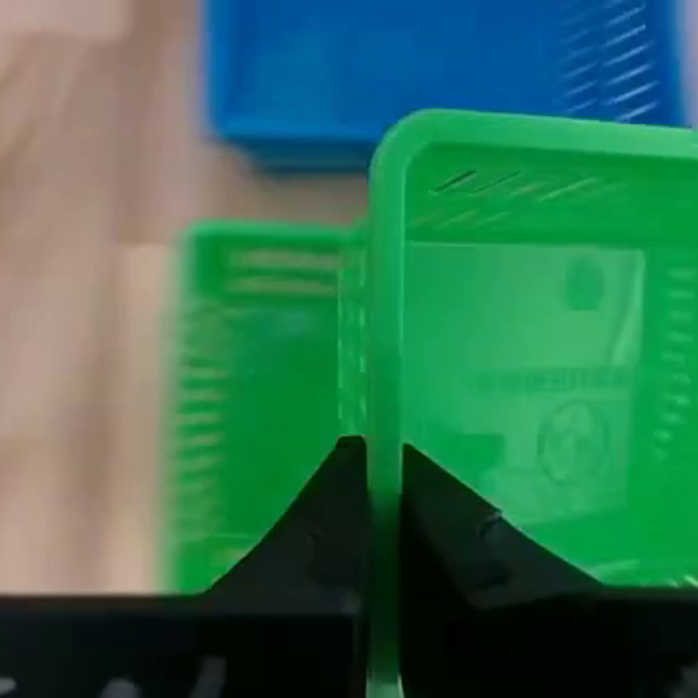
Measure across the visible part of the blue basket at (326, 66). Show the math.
Physical span ≈ 15.5 cm
Edges: (208, 84), (679, 84)
Apparent span = 679 - 208 = 471 px
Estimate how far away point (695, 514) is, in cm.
18.0
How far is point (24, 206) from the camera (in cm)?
22.6
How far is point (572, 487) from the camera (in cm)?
17.3
